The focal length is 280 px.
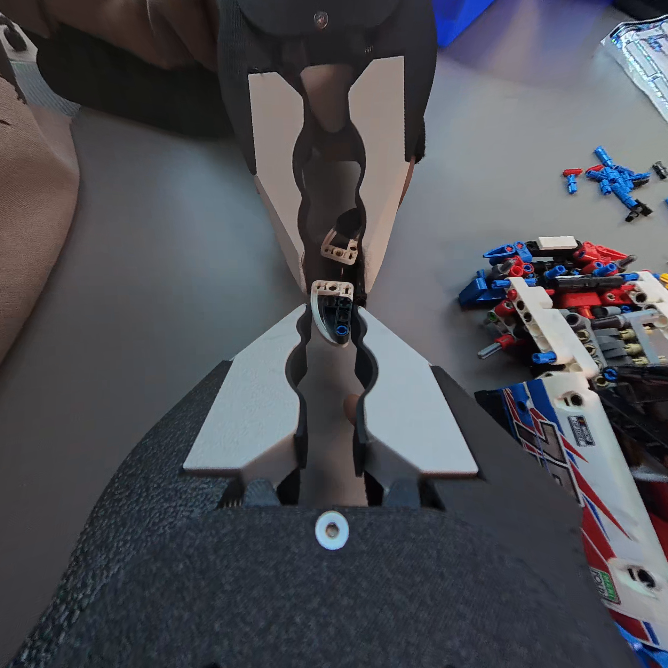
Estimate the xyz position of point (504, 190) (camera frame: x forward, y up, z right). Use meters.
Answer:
(0.227, 0.116, 0.138)

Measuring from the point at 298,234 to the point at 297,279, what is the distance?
2.4 cm

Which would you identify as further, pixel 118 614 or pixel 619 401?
pixel 619 401

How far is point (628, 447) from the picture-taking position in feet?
0.40

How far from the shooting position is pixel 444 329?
181 millimetres

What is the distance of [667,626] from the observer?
3.82 inches

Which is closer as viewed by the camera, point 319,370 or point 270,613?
point 270,613

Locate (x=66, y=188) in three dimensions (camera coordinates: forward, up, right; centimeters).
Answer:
(18.9, 9.8, -18.0)

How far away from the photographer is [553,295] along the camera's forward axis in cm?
16.9

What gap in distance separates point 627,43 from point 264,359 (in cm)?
50.1

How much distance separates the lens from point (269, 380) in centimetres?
8.7

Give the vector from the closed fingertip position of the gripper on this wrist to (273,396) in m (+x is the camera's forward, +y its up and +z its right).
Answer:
(-0.071, -0.033, -0.018)

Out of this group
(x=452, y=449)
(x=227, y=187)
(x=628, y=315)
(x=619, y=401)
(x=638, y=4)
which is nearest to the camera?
(x=452, y=449)

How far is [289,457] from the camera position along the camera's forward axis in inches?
2.77

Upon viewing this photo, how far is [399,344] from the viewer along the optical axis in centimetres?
10.4

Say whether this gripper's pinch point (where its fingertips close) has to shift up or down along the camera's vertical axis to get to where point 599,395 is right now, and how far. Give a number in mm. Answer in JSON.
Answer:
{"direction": "down", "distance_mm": 41}

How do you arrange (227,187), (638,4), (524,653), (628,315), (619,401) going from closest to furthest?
(524,653)
(619,401)
(628,315)
(227,187)
(638,4)

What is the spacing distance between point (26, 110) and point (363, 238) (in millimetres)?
229

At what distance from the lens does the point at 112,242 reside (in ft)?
0.61

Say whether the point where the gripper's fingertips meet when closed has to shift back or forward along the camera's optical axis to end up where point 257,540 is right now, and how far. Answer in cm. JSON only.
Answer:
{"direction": "back", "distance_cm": 10.5}

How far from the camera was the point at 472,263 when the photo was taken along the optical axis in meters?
0.20

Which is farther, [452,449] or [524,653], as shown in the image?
[452,449]

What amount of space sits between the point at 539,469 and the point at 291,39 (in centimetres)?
17.9

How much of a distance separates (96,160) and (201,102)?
3.52 inches

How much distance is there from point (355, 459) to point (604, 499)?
0.10 metres

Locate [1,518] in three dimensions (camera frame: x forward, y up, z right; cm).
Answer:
(13.1, -8.6, -15.6)

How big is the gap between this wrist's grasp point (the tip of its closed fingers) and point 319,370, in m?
0.04
